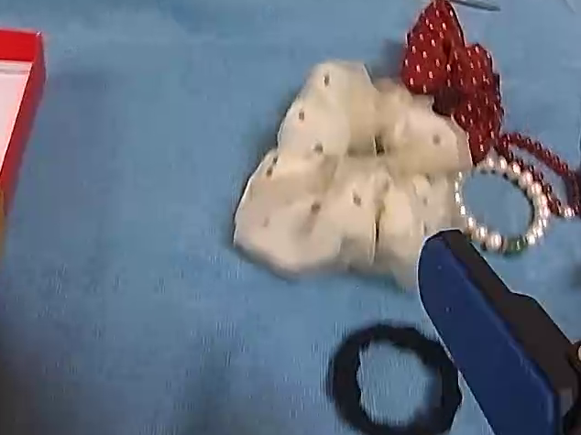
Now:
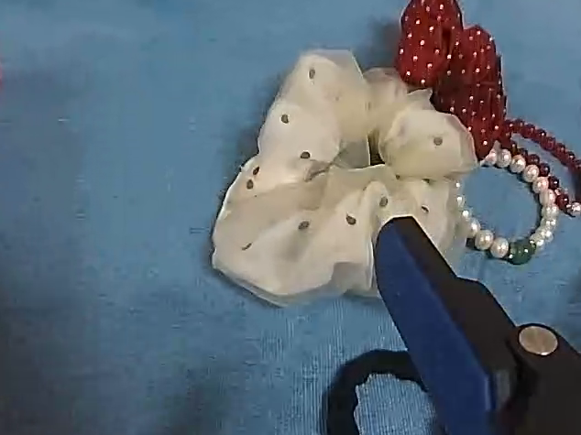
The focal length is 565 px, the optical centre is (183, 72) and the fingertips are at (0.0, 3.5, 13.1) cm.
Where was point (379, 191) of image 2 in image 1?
[382, 178]
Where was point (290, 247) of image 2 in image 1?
[302, 225]
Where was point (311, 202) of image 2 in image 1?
[322, 187]
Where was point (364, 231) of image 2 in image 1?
[368, 212]
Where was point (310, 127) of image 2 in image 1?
[323, 124]
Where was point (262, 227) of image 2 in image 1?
[278, 208]
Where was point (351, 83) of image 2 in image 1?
[361, 89]
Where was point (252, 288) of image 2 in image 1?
[267, 261]
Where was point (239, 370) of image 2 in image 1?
[253, 335]
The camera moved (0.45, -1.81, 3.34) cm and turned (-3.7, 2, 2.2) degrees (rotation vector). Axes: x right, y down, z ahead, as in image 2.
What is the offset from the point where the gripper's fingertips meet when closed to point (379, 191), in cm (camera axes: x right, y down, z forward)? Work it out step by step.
Same point in image 1: (382, 178)
Lens distortion: large, but it mostly cancels out here
Corrected for the turn = (382, 178) rotated by (3.7, -2, -2.2) degrees = (361, 132)
Parallax in y = 132 − 191 = -59 px
Pixels from centre = 132 − 72 = 60 px
Depth = (focal length × move down − pixels from centre × move ahead) / parallax = (565 × (-1.81) − 60 × 3.34) / (-59) = (-1022.65 − 200.4) / (-59) = -1223.05 / (-59) = 20.7 cm
Right of the camera ≈ 7.6 cm
Down from the camera ≈ 4.7 cm
From the fingertips = (right, down, depth) − fingertips = (7.6, 4.7, 20.7) − (0.0, 3.5, 13.1) = (7.6, 1.2, 7.6) cm
Between the fingers? no
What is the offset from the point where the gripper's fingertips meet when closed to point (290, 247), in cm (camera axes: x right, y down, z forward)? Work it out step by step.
Same point in image 1: (302, 225)
Lens distortion: small
Corrected for the turn = (302, 225) rotated by (3.7, -2, -2.2) degrees = (285, 181)
Parallax in y = 181 − 247 = -66 px
Pixels from centre = 181 − 72 = 109 px
Depth = (focal length × move down − pixels from centre × move ahead) / parallax = (565 × (-1.81) − 109 × 3.34) / (-66) = (-1022.65 − 364.06) / (-66) = -1386.71 / (-66) = 21.0 cm
Right of the camera ≈ 4.1 cm
Down from the camera ≈ 6.8 cm
From the fingertips = (right, down, depth) − fingertips = (4.1, 6.8, 21.0) − (0.0, 3.5, 13.1) = (4.1, 3.3, 7.9) cm
Between the fingers? no
